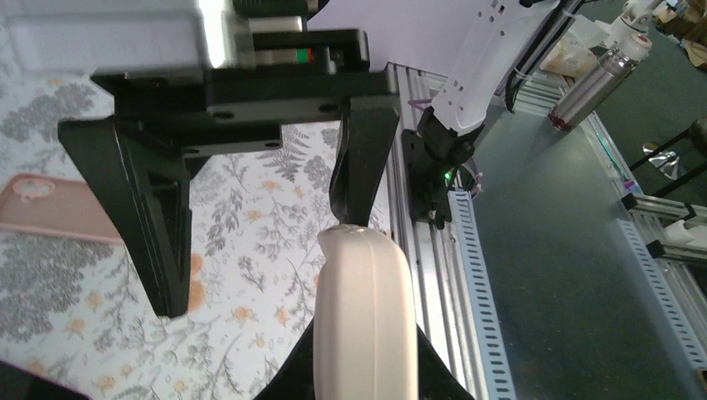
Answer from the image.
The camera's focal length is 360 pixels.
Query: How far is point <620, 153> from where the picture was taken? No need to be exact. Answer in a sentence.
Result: The camera is separated from point <620, 153> by 87 cm.
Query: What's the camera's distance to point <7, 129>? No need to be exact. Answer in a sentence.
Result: The distance between the lens and point <7, 129> is 47 cm.
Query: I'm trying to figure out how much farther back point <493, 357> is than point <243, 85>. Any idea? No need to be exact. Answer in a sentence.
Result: In this image, point <493, 357> is behind point <243, 85> by roughly 36 cm.
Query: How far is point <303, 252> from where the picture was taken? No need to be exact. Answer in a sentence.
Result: Point <303, 252> is at a depth of 49 cm.
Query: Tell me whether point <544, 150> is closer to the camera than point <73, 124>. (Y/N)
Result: N
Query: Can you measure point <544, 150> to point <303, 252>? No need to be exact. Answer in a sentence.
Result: A straight line from point <544, 150> to point <303, 252> would be 59 cm long.
